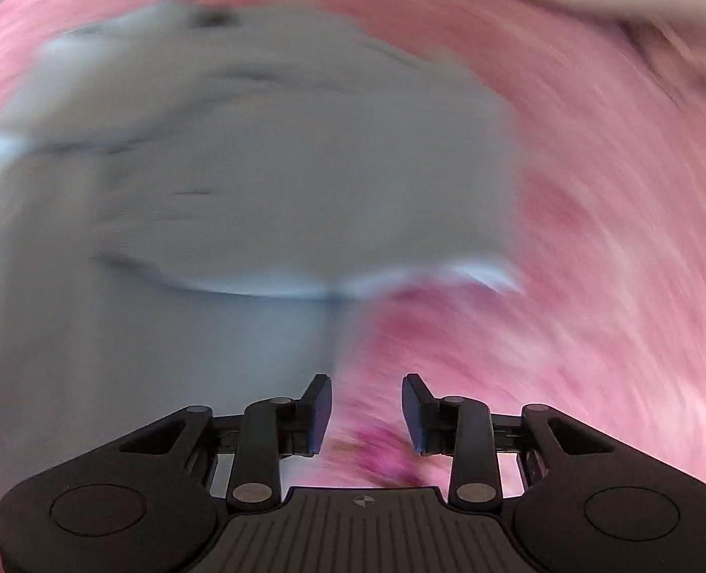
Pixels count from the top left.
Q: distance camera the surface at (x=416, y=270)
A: around 22.9 cm
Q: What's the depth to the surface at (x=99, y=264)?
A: around 20.7 cm
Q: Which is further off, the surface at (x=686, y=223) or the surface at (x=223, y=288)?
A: the surface at (x=686, y=223)
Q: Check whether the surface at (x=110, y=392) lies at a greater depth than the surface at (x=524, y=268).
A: no
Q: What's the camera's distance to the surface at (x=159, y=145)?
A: around 25.5 cm
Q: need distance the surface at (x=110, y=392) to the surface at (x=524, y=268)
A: around 26.7 cm
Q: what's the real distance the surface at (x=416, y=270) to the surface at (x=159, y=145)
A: around 21.5 cm
